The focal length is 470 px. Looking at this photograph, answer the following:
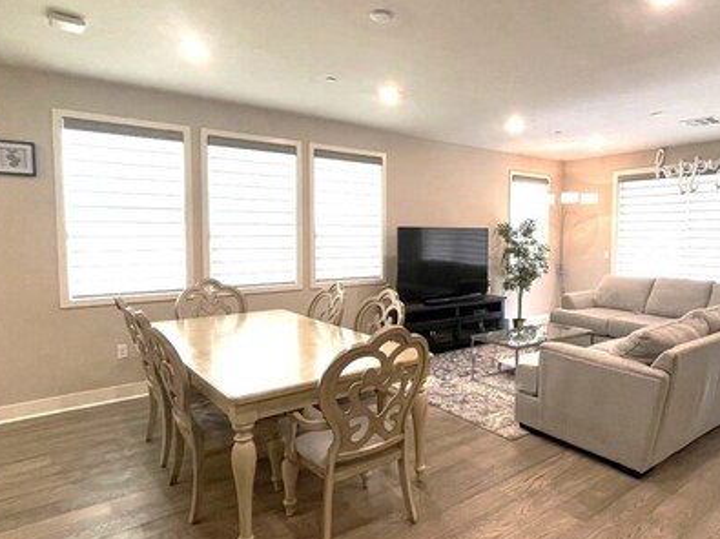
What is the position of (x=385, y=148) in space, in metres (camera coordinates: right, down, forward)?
(0.35, -1.42, 5.46)

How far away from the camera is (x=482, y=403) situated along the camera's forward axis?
376 cm

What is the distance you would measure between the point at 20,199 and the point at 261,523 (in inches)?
121

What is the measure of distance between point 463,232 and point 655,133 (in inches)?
101

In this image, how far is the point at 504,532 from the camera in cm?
219

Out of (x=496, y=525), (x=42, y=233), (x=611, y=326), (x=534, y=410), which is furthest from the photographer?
(x=611, y=326)

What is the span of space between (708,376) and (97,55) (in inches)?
179

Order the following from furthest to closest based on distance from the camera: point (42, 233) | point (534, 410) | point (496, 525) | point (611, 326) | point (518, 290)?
point (518, 290), point (611, 326), point (42, 233), point (534, 410), point (496, 525)

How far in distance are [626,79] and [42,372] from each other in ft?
16.4

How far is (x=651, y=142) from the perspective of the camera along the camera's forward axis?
17.9 ft

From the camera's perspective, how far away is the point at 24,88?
12.9 feet

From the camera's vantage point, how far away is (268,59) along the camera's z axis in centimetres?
337

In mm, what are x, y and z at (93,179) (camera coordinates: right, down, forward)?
(-2052, -731, 4189)

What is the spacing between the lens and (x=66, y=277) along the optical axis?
415 cm

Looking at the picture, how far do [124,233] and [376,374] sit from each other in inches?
120

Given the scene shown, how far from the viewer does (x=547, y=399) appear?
3.02 m

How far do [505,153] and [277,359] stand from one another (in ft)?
16.8

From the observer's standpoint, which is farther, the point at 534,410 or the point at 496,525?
the point at 534,410

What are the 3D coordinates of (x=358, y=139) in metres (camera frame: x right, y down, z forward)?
(0.04, -1.45, 5.25)

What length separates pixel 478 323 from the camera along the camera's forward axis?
225 inches

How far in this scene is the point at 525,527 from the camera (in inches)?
86.9

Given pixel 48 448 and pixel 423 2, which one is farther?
pixel 48 448

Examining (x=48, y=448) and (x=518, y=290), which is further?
(x=518, y=290)
